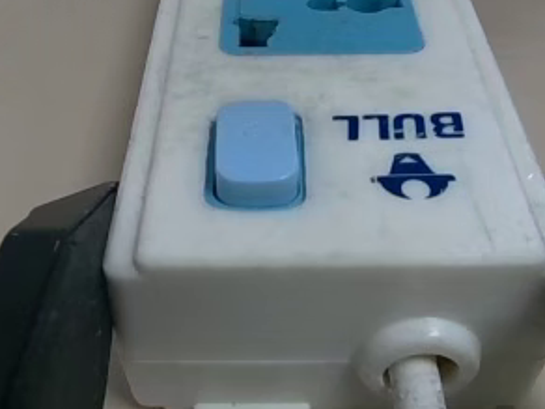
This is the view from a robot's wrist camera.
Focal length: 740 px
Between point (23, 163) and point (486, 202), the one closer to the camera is point (486, 202).
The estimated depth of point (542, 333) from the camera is 0.092 m.
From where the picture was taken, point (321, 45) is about 0.114 m away.
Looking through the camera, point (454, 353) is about 0.091 m away.
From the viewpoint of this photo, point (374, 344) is 0.092 m away.
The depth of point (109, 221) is 0.090 m.
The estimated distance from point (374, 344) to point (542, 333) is 0.021 m.
